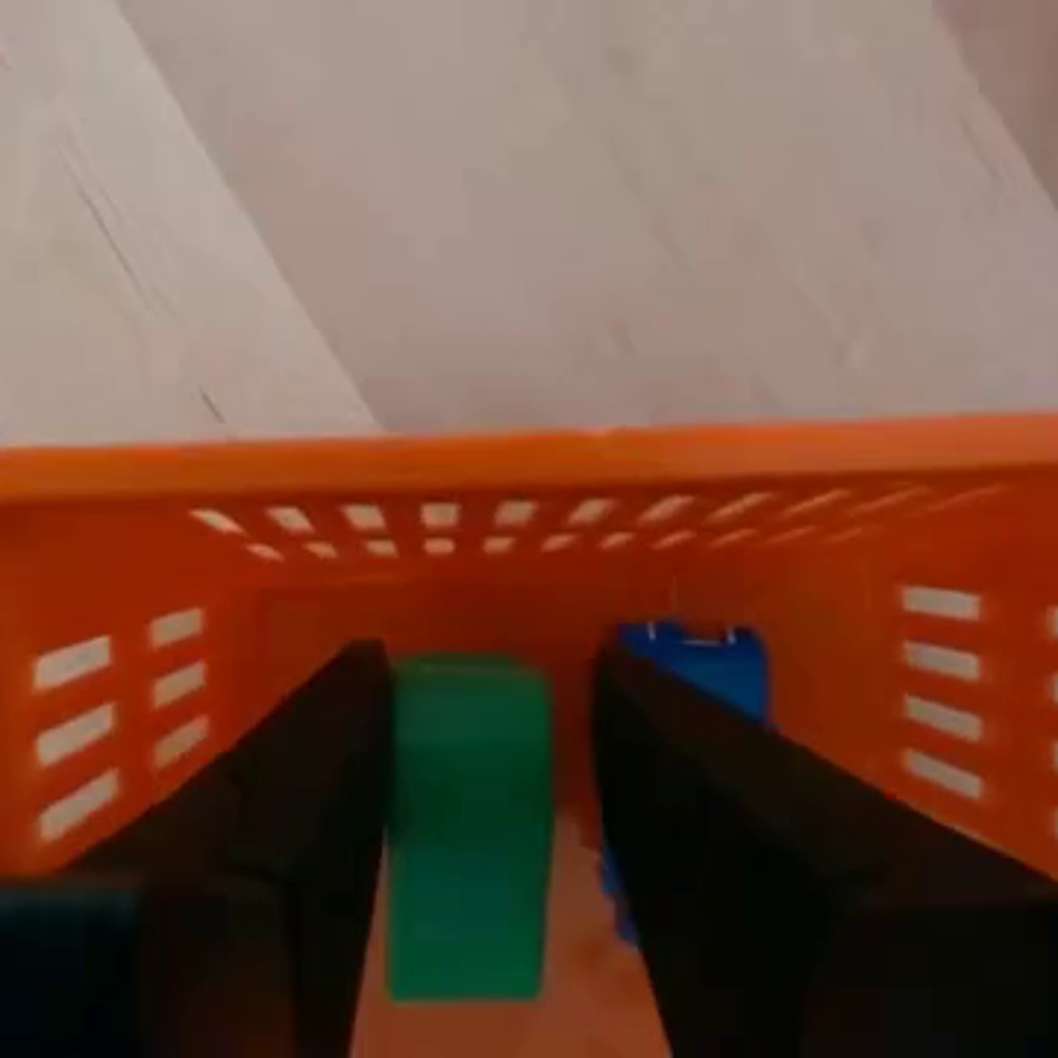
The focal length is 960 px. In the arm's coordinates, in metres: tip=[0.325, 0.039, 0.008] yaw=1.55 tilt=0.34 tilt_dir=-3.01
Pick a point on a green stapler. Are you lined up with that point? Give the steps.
Green stapler: at (462, 809)
Where the gripper would land: (501, 690)
Gap right in the picture ≈ -0.004 m
Gap up in the picture ≈ -0.009 m
Picture right, in the arm's axes = (cos(yaw), sin(yaw)) = (cos(1.55), sin(1.55)) = (0.021, 1.000)
Picture up, in the arm's axes = (-sin(yaw), cos(yaw)) = (-1.000, 0.021)
Move = gap right × picture right + gap up × picture up = -0.004 × (0.021, 1.000) + (-0.009) × (-1.000, 0.021) = (0.009, -0.004) m
Goal = tip + move = (0.325, 0.039) + (0.009, -0.004) = (0.334, 0.035) m
Length of the move = √(0.009² + (-0.004)²) = 0.010 m
Lined up (within 0.02 m)? 0.010 < 0.02, so yes
